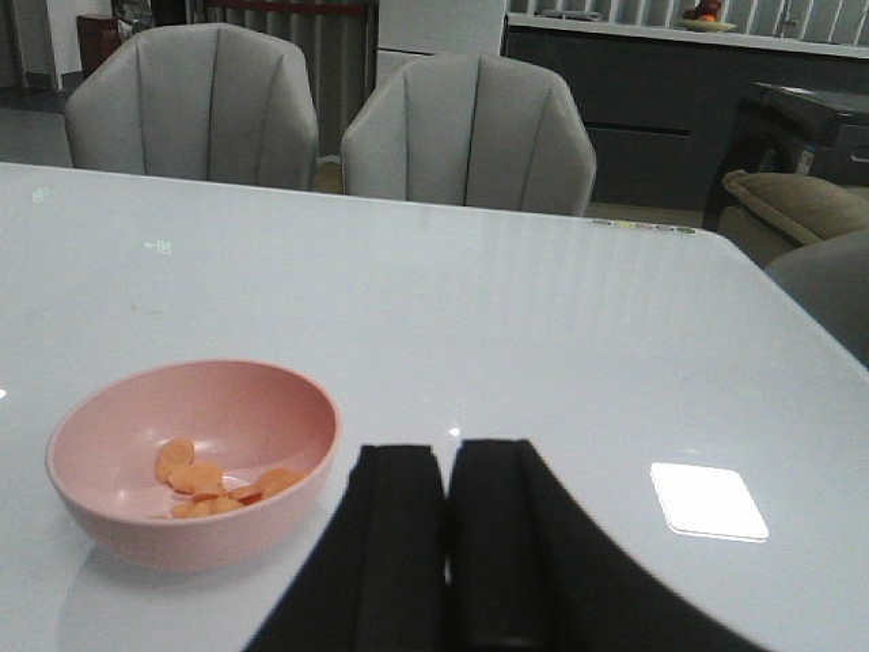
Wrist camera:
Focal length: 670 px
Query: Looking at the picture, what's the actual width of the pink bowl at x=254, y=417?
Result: 13.0 centimetres
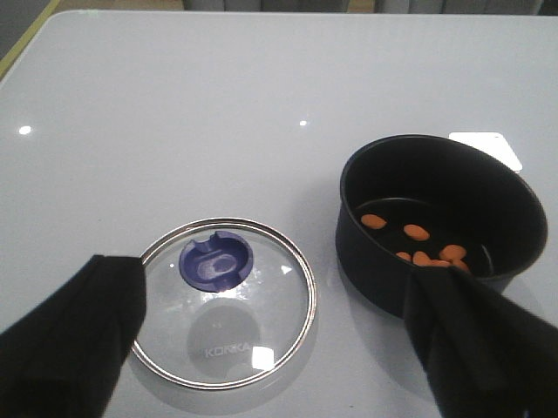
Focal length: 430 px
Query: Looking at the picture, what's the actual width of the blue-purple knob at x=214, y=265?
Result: 6.0 centimetres
